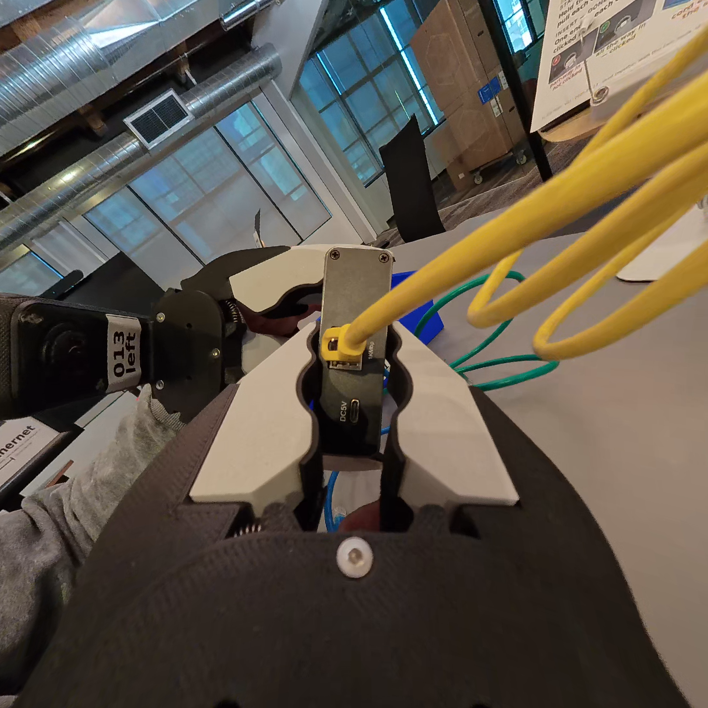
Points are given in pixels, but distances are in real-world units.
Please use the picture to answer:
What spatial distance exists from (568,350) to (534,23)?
6258 millimetres

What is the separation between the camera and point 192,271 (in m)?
4.424

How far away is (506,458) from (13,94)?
3.731 meters

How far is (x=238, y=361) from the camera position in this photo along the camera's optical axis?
0.180 m

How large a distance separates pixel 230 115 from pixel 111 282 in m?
3.181

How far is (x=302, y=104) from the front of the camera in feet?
15.104

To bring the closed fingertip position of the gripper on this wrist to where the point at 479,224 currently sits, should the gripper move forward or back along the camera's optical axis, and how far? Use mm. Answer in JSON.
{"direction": "forward", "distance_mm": 576}

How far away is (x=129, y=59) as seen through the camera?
2.464 meters

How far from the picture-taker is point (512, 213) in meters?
0.047

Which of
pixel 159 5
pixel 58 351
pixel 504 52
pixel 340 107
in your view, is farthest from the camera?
pixel 340 107

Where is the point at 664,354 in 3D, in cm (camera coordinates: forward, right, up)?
(24.3, 25.4, 0.0)

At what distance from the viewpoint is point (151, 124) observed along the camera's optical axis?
3.451 m

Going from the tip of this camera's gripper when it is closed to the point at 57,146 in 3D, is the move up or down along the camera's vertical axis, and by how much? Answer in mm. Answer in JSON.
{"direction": "up", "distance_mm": 2323}

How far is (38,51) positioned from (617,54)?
362.8 cm

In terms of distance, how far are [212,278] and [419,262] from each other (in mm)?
710

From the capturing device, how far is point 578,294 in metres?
0.189

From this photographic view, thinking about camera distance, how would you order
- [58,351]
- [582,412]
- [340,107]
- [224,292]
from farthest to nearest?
[340,107] > [582,412] > [224,292] > [58,351]

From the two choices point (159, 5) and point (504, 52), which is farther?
point (159, 5)

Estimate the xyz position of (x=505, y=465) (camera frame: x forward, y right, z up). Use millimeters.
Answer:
(69, 35, -26)

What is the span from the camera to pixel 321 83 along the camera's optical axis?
4.708 meters

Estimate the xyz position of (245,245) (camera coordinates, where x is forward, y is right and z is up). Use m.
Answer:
(4.595, -1.680, 1.686)

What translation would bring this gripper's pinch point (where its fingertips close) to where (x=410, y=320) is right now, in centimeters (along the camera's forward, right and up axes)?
(28.5, 8.3, 3.4)

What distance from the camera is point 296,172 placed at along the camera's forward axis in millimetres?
4976

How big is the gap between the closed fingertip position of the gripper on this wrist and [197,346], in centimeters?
9.3

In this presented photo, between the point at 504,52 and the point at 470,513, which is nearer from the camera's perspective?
the point at 470,513

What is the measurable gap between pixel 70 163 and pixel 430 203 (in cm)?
458.5
